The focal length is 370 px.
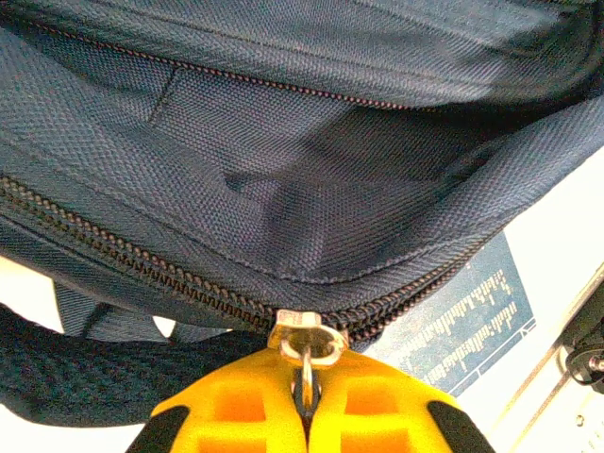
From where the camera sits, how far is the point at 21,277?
0.171 meters

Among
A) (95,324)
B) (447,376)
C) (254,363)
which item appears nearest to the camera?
(254,363)

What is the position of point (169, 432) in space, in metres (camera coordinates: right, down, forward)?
(-0.020, 0.032, 0.056)

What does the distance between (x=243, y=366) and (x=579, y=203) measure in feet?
1.118

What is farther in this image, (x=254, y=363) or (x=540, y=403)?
(x=540, y=403)

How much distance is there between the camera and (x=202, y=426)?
58 mm

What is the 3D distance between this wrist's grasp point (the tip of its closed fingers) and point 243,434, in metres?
0.036

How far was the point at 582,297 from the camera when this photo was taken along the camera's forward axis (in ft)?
1.029

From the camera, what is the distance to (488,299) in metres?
0.267

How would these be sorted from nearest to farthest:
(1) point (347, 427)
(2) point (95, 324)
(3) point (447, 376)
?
(1) point (347, 427), (2) point (95, 324), (3) point (447, 376)

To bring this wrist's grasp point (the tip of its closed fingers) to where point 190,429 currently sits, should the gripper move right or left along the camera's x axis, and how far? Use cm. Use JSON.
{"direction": "left", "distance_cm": 1.9}

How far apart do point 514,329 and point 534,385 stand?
0.190ft

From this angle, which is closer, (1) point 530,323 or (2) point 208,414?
(2) point 208,414

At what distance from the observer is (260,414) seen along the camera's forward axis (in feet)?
0.212

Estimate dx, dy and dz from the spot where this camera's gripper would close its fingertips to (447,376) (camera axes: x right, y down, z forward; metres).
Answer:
(0.099, 0.069, 0.162)

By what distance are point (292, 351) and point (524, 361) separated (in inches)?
11.44

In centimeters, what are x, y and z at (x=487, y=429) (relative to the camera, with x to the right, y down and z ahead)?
(13.7, 15.2, 27.3)

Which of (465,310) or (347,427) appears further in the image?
(465,310)

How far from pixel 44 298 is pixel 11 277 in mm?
18

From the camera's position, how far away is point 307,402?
6.5 centimetres

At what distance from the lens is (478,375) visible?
0.268 meters

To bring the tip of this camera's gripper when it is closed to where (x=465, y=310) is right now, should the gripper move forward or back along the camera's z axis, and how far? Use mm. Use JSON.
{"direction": "forward", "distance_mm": 165}

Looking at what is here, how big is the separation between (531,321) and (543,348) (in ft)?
0.100

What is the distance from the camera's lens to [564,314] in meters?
0.306

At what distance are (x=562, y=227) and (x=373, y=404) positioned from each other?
0.306 meters

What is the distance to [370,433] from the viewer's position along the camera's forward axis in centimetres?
5.9

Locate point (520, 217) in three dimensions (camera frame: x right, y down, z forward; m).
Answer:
(0.167, -0.006, 0.282)
